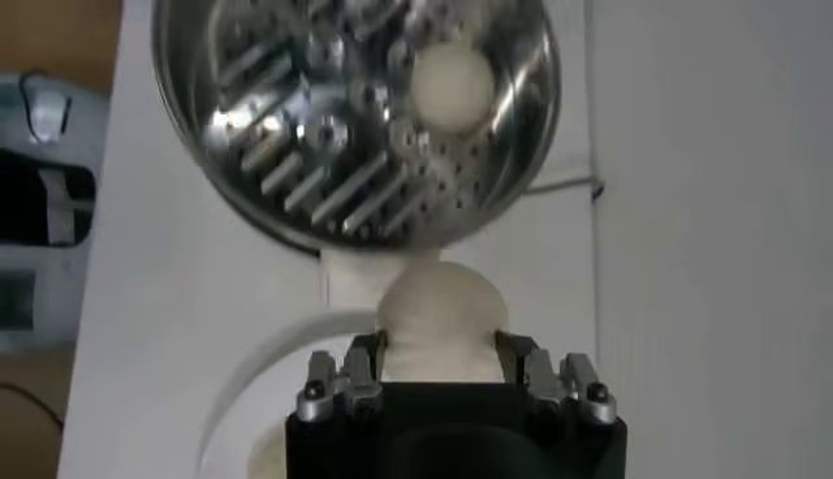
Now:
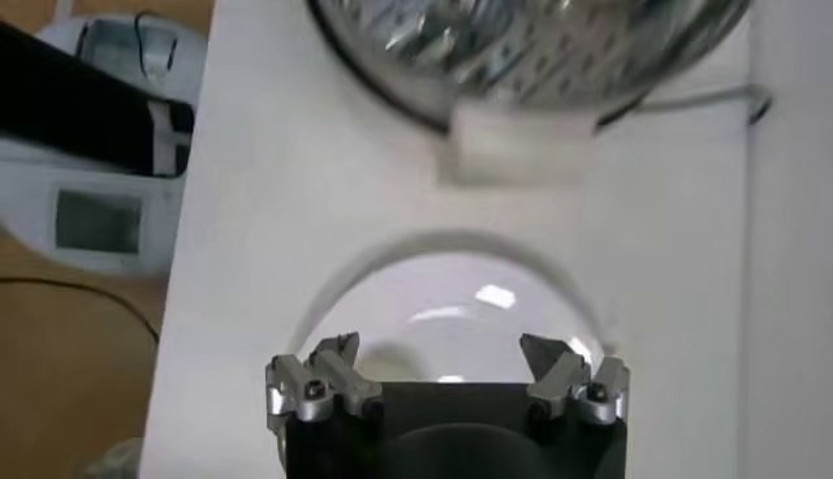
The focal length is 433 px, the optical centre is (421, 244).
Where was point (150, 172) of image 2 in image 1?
[45, 241]
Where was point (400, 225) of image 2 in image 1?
[298, 313]
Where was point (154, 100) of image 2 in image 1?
[46, 168]
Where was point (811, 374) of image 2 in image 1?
[645, 409]
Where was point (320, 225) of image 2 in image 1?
[222, 320]
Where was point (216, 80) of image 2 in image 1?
[112, 188]
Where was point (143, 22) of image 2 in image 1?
[31, 83]
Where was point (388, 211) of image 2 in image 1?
[287, 301]
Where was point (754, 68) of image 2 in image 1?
[593, 155]
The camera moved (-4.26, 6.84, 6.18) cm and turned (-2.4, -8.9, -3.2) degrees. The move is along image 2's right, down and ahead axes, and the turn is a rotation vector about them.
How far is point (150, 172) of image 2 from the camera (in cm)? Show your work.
Same point in image 1: (45, 241)
Lens distortion: small
With the camera's turn undone = (45, 241) rotated by (2.4, 8.9, 3.2) degrees = (150, 207)
Shift in y = 207 - 172 = 35 px
Pixels from centre = 207 - 244 = -37 px
Depth = (focal length * move down - pixels from centre * move ahead) / shift = (433 * 6.84 - (-37) * 6.18) / 35 = (2961.72 - (-228.66)) / 35 = 3190.38 / 35 = 91.2 cm
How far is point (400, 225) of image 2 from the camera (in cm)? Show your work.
Same point in image 1: (298, 313)
Lens distortion: small
With the camera's turn undone = (298, 313) rotated by (2.4, 8.9, 3.2) degrees = (366, 288)
Shift in y = 288 - 225 = 63 px
Pixels from centre = 288 - 244 = 44 px
Depth = (focal length * move down - pixels from centre * move ahead) / shift = (433 * 6.84 - 44 * 6.18) / 63 = (2961.72 - 271.92) / 63 = 2689.8 / 63 = 42.7 cm
